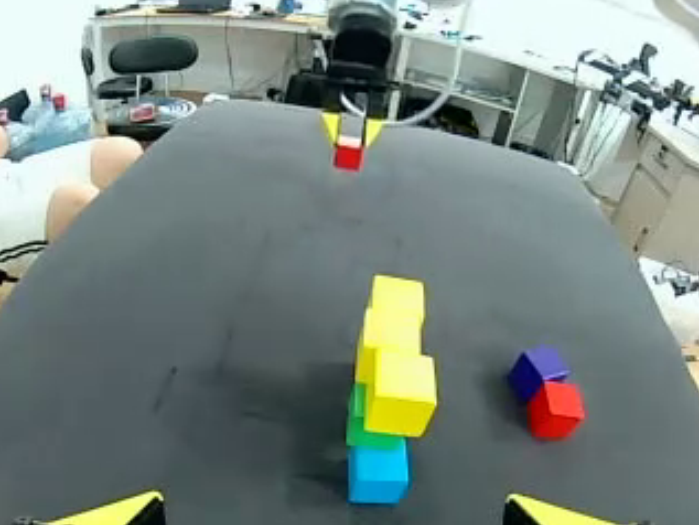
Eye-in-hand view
Query: An arrow drawn on the photo from the purple cube seen at (539, 365) to the blue cube seen at (378, 470) points which way horizontally, left or right?
[a] right
[b] left
Result: [b] left
Query: Scanning the photo from the right edge inward, does the blue cube seen at (378, 470) show up later than the purple cube seen at (539, 365)?
[a] yes
[b] no
Result: [a] yes
Query: Would the yellow cube seen at (402, 398) need a longer hook than the purple cube seen at (539, 365) to pull it in to the camera?
[a] yes
[b] no
Result: [b] no
Query: If the camera panned right, would the red cube seen at (558, 409)'s distance from the centre of the view grow?
[a] no
[b] yes
Result: [a] no
Query: Someone meant to say 'the left one' of the red cube seen at (558, 409) and the yellow cube seen at (402, 398), as the camera sees them, but said 'the right one' by mistake. Which did they intend, the red cube seen at (558, 409) or the yellow cube seen at (402, 398)?
[a] the red cube
[b] the yellow cube
Result: [b] the yellow cube
